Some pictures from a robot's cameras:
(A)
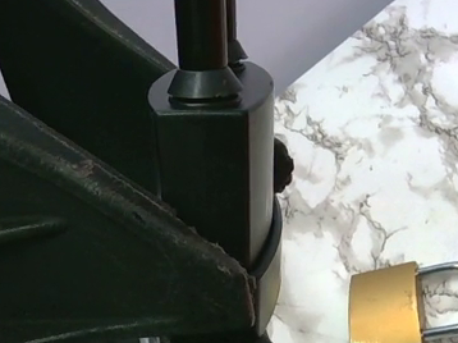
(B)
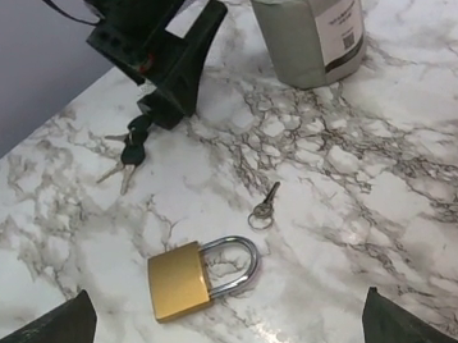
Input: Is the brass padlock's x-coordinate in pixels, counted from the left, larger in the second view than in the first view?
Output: No
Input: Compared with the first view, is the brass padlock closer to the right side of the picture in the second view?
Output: No
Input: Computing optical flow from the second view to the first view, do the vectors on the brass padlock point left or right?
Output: Right
